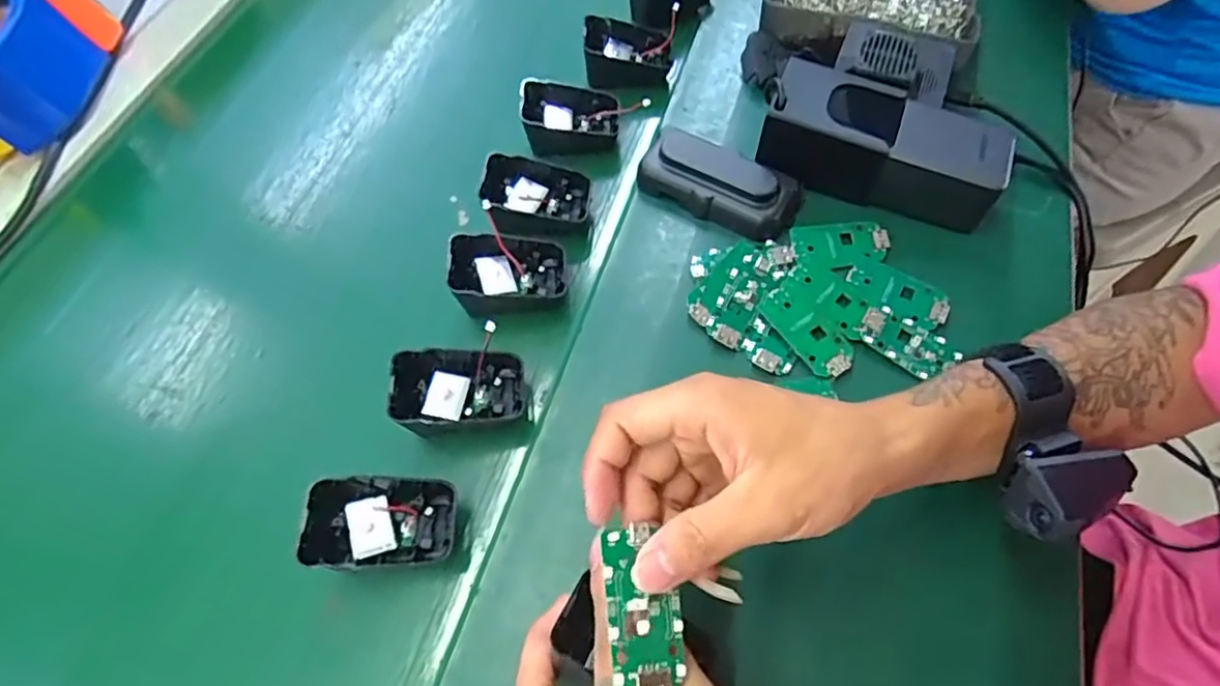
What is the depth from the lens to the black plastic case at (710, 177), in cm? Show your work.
Edges: (647, 150), (792, 223)
Actual span parallel to the image plane ≈ 10.9 cm
Apparent span = sqrt((792 - 647)^2 + (223 - 150)^2) = 162 px
Focal length ≈ 660 px
Distance = focal length * actual span / apparent span = 660 * 10.9 / 162 = 44.4 cm
